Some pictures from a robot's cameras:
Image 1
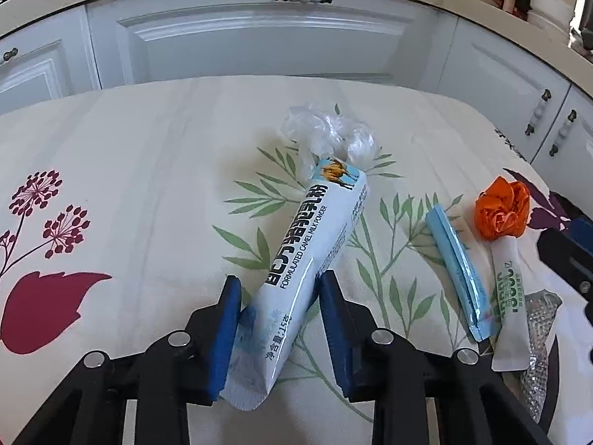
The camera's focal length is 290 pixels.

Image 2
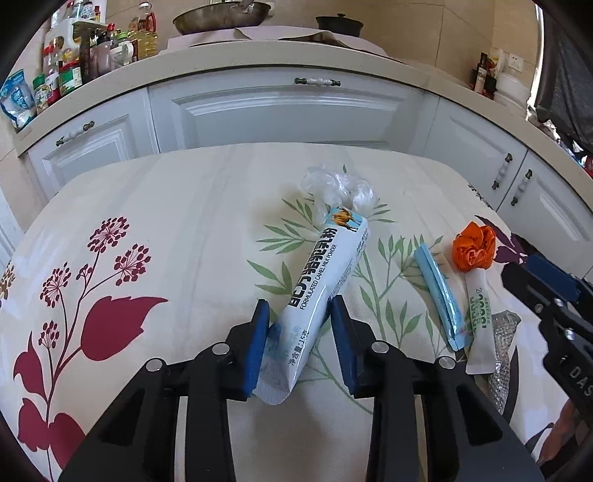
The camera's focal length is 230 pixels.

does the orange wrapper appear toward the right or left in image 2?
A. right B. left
A

